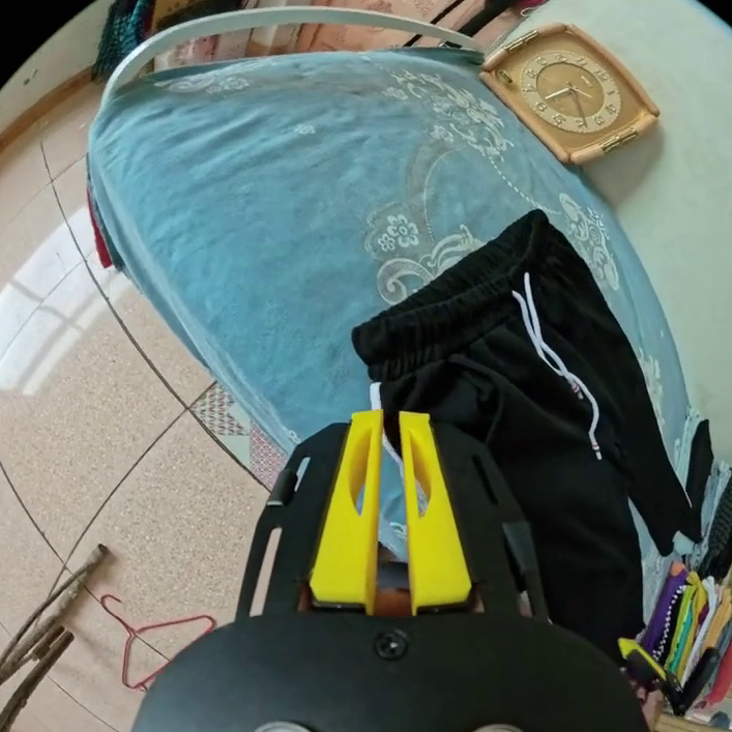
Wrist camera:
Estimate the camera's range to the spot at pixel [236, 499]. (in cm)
About 72cm from the camera.
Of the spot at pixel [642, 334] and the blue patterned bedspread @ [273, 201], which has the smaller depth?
The blue patterned bedspread @ [273, 201], by the look of it.
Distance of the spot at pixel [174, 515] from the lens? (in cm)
Estimated at 65cm.
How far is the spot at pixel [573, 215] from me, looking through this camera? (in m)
Roughly 0.55m.
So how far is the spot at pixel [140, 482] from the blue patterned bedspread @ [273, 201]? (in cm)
Around 82cm, point to point.
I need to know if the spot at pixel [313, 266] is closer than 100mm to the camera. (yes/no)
no
